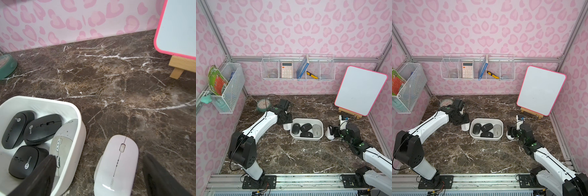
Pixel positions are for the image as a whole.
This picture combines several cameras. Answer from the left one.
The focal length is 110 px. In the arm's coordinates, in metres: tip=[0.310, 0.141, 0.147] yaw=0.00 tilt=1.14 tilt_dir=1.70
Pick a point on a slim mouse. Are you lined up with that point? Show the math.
Slim mouse: at (116, 162)
Spot straight below the gripper: (114, 174)
Gap right in the picture: about 0.005 m
Gap up in the picture: about 0.015 m
Picture right, in the arm's axes = (cos(yaw), sin(yaw)) = (cos(0.00), sin(0.00)) = (1.000, 0.000)
Picture up, in the arm's axes = (-sin(yaw), cos(yaw)) = (0.000, 1.000)
Move = gap right * picture right + gap up * picture up = 0.005 * (1.000, 0.000) + 0.015 * (0.000, 1.000) = (0.005, 0.015) m
Target = tip + move = (0.310, 0.141) + (0.005, 0.015) = (0.315, 0.156) m
Length of the move = sqrt(0.005^2 + 0.015^2) = 0.016 m
Lined up (within 0.02 m)? 0.016 < 0.02, so yes
